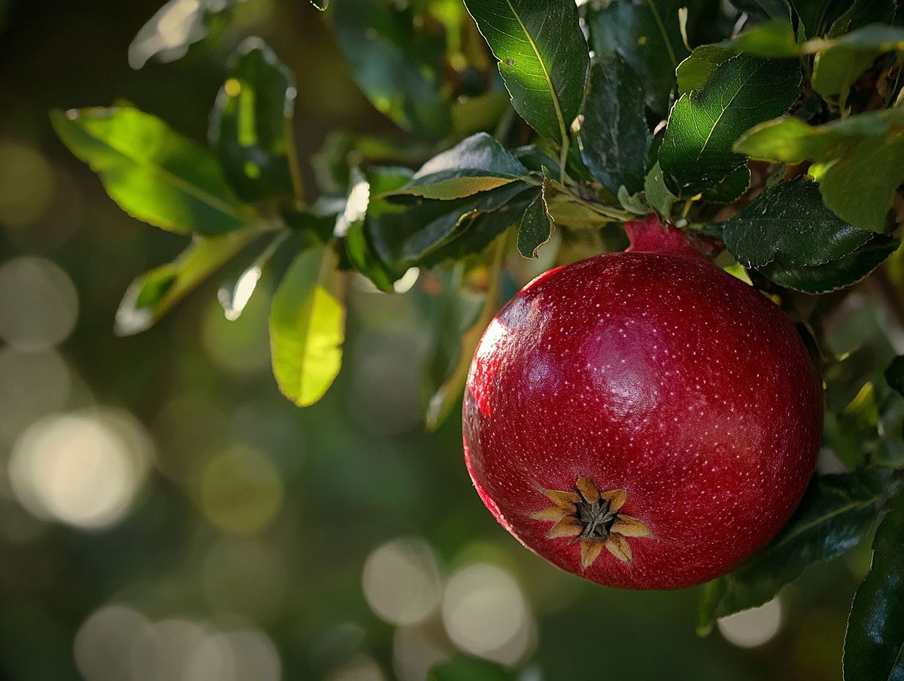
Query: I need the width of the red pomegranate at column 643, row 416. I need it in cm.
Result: Roughly 8.8 centimetres
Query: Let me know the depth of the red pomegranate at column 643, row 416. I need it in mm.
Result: Roughly 334 millimetres
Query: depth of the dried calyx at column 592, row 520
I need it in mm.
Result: Roughly 354 millimetres
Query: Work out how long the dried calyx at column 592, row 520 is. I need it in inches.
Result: Roughly 1.1 inches
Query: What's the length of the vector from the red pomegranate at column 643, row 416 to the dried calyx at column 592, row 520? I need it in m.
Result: Roughly 0.035 metres
